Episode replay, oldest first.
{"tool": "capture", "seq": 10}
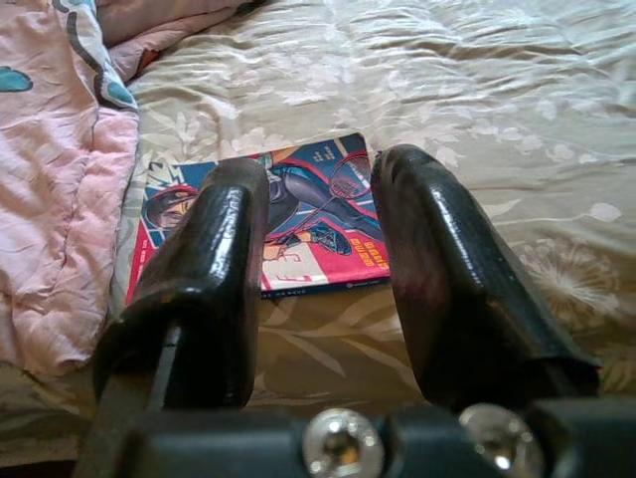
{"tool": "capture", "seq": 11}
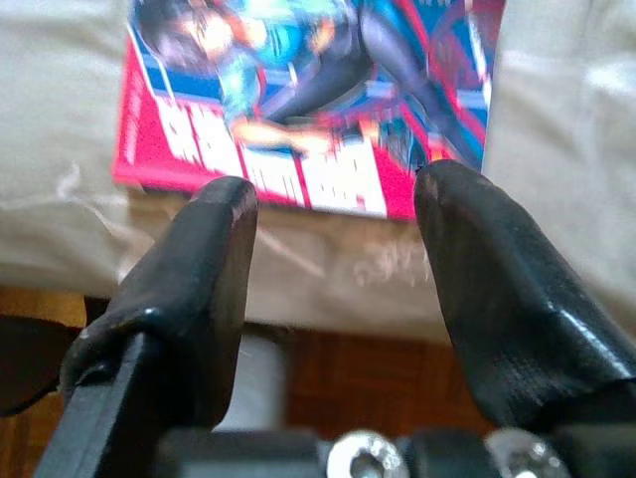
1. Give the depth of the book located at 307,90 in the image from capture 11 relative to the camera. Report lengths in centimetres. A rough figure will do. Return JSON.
{"answer_cm": 23}
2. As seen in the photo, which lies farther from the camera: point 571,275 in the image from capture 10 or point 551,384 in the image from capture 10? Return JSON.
{"answer": "point 571,275 in the image from capture 10"}
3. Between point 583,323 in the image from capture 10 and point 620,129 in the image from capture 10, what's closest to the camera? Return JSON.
{"answer": "point 583,323 in the image from capture 10"}
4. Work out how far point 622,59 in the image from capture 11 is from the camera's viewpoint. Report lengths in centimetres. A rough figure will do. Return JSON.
{"answer_cm": 25}
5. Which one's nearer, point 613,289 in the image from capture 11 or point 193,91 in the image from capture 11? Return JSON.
{"answer": "point 193,91 in the image from capture 11"}
